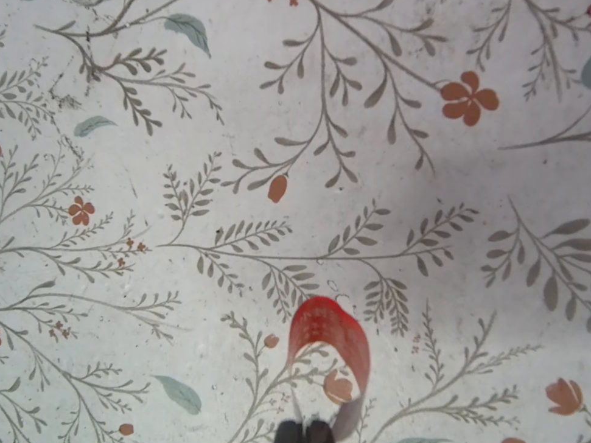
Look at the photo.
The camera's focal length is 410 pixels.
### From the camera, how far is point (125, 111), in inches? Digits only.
7.7

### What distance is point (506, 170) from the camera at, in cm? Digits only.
14.9

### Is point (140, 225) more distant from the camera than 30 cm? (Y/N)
N.

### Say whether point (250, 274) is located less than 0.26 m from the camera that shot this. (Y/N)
Y.

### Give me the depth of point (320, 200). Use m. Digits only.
0.170

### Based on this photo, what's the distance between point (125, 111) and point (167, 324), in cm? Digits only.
9.7

